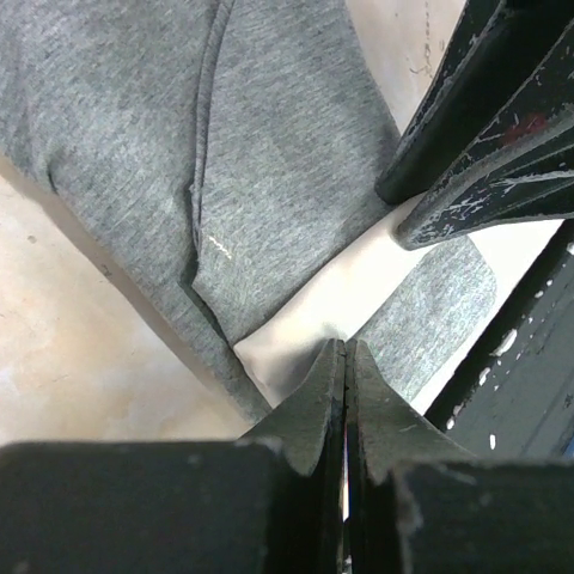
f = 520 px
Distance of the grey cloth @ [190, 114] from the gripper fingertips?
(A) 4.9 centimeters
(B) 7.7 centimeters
B

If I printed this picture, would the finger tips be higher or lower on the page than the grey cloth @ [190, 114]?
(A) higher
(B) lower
B

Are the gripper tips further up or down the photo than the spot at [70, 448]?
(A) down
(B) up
B

